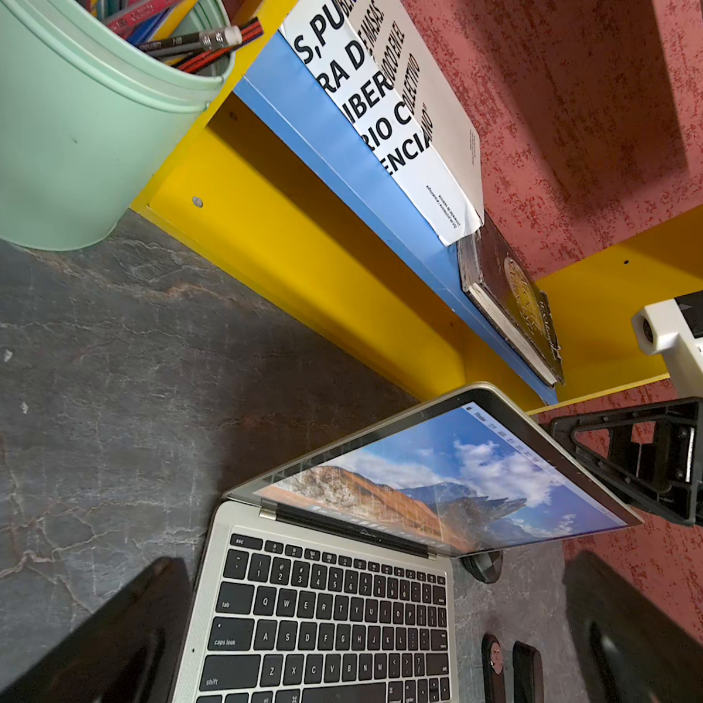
The remaining forward travel before the fingers are even with the laptop lid is 5 in.
Relative to the end effector, the laptop lid falls on the right.
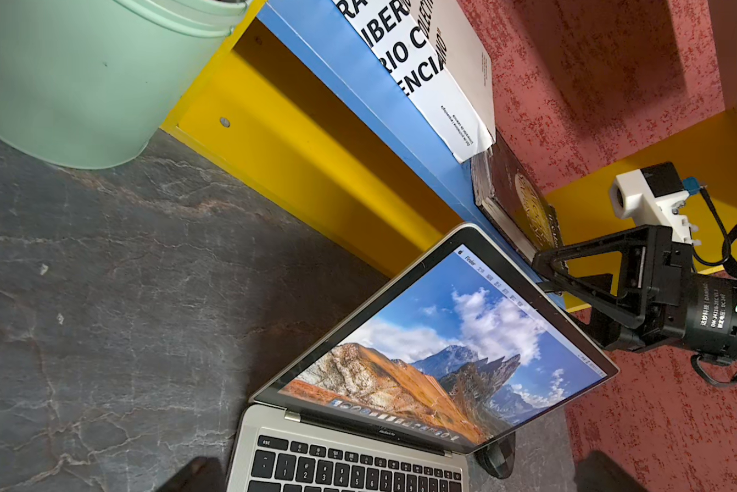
The remaining forward travel before the fingers are even with the laptop lid is 7 in.
Relative to the end effector, the laptop lid falls on the right.
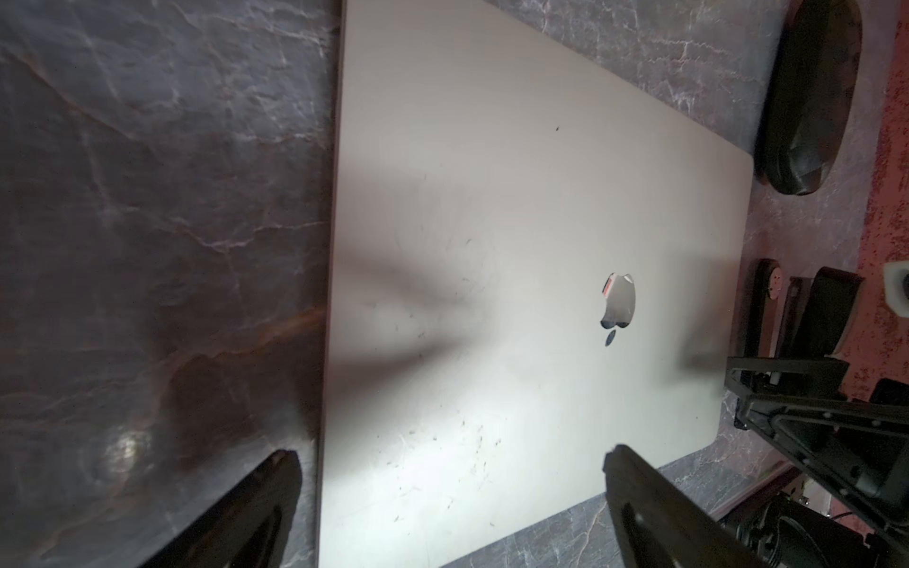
The remaining forward travel before the fingers are even with the apple logo is 4 in.
Relative to the end effector, the apple logo falls on the right.
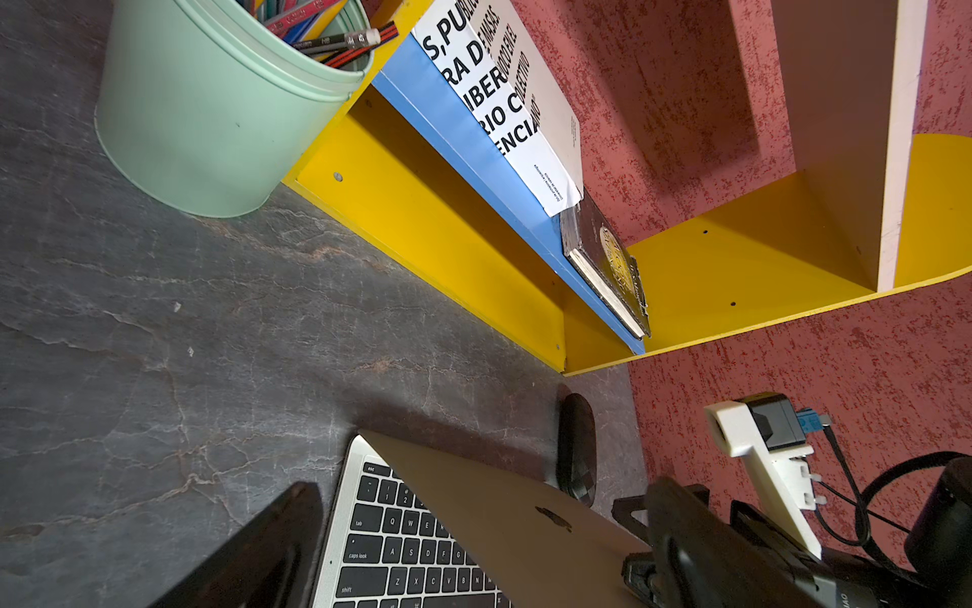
The remaining forward travel before the fingers are even with the laptop lid is 3 in.
Relative to the end effector, the laptop lid falls on the right.
